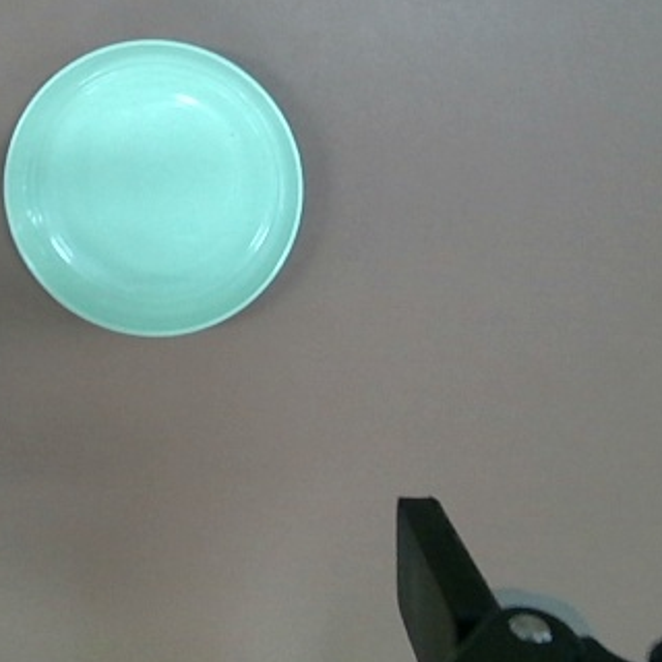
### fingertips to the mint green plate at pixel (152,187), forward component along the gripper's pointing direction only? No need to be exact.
About 16 inches.

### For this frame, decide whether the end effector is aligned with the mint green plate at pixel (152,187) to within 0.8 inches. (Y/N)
N.

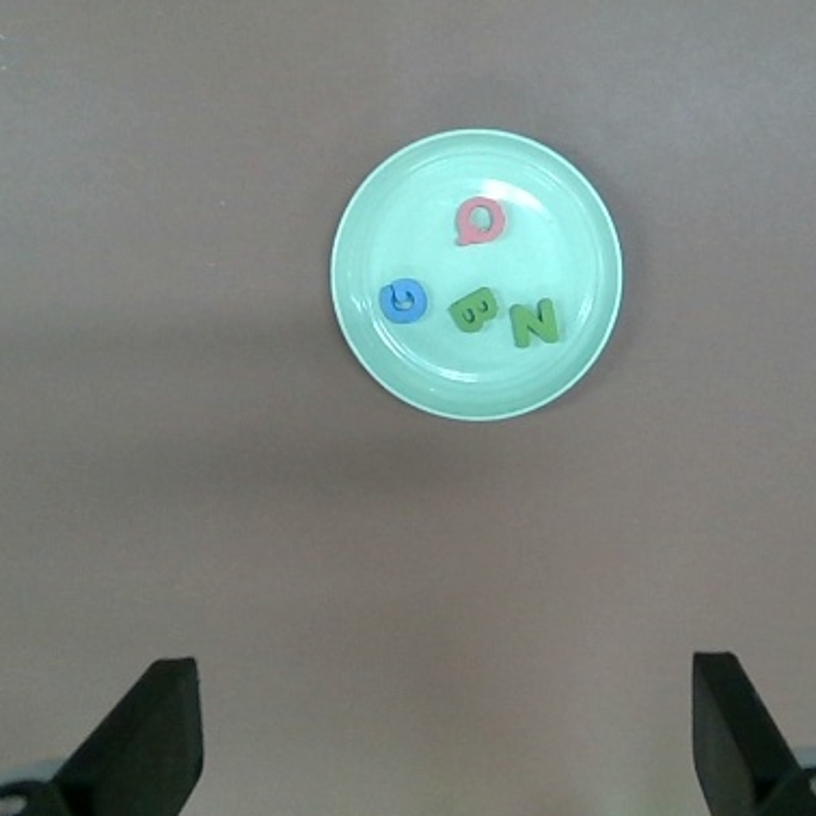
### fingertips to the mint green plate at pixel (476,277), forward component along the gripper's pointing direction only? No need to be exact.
About 17 inches.

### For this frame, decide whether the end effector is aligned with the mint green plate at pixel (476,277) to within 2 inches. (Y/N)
N.

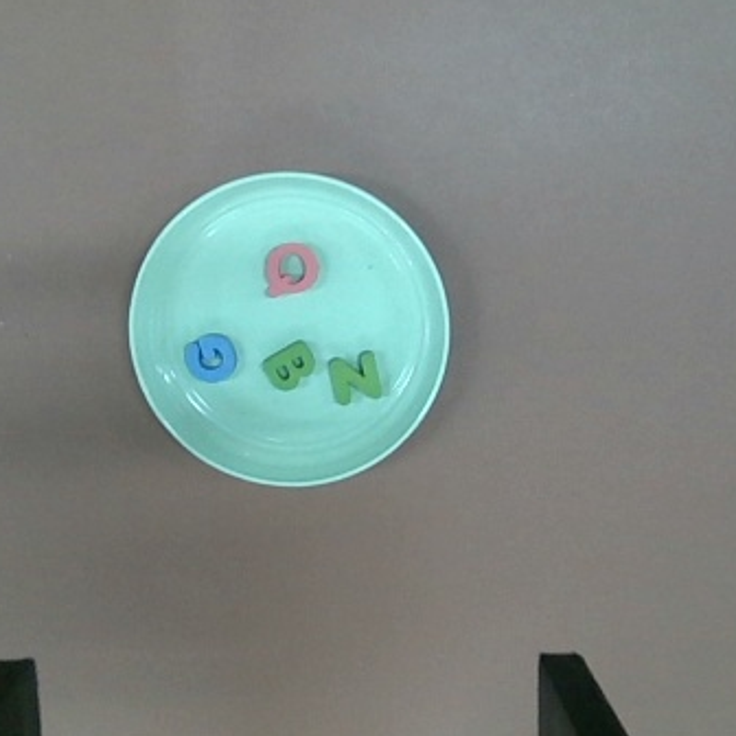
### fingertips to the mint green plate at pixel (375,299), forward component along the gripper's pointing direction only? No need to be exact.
About 15 inches.

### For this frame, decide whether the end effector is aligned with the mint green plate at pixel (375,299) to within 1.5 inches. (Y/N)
N.

